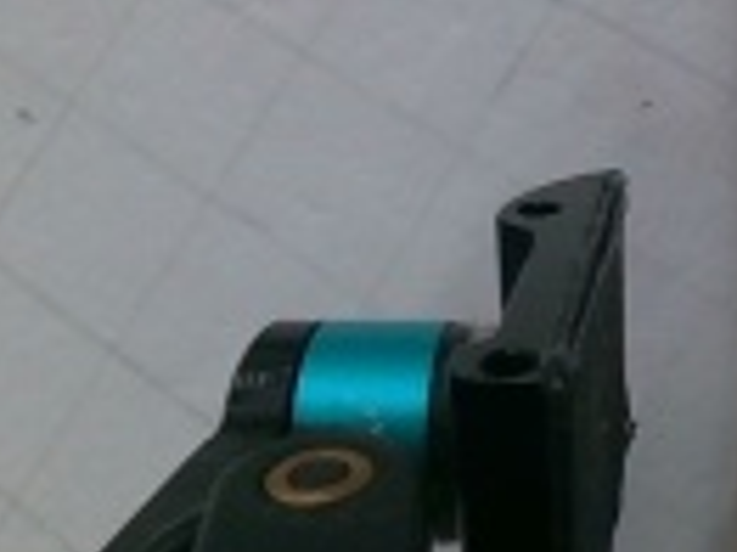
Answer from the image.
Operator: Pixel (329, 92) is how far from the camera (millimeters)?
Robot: 143
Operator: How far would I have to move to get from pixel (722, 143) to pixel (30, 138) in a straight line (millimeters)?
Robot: 84
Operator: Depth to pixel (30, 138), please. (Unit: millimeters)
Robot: 160
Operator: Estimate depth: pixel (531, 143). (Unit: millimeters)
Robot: 131
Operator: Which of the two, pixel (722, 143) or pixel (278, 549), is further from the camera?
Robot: pixel (722, 143)
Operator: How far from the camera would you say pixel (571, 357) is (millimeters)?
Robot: 74
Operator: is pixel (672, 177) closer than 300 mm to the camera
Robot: Yes
